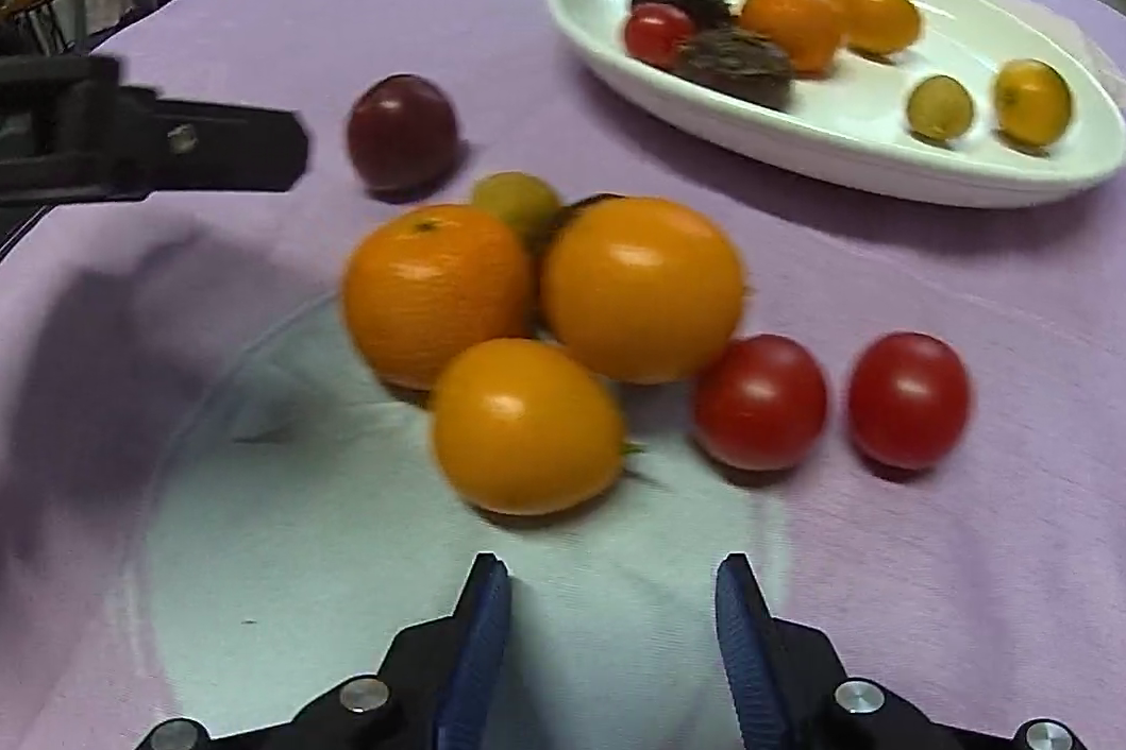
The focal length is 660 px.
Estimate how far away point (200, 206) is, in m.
0.204
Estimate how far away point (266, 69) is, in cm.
26.8
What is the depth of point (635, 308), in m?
0.117
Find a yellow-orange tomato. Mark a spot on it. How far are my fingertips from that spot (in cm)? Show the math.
Where the fingertips would meet: at (617, 588), depth ≈ 12.9 cm
Yellow-orange tomato: at (526, 425), depth ≈ 11.7 cm
Ahead = object depth − fingertip depth = 11.7 − 12.9 = -1.2 cm
Right of the fingertips ≈ -1.6 cm
Down from the fingertips ≈ -3.3 cm
Distance = √(ahead² + right² + down²) = √((-1.2)² + (-1.6)² + (-3.3)²) = 3.9 cm
